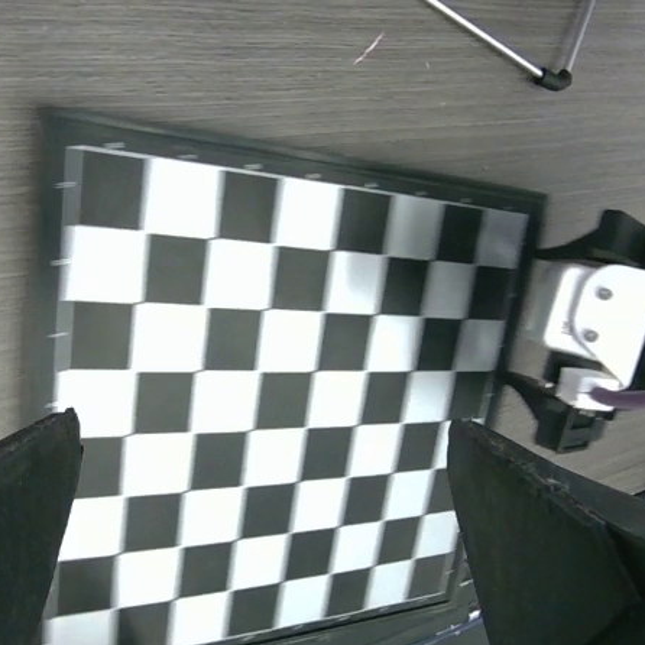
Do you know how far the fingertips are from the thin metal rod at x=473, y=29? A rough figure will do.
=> 335 millimeters.
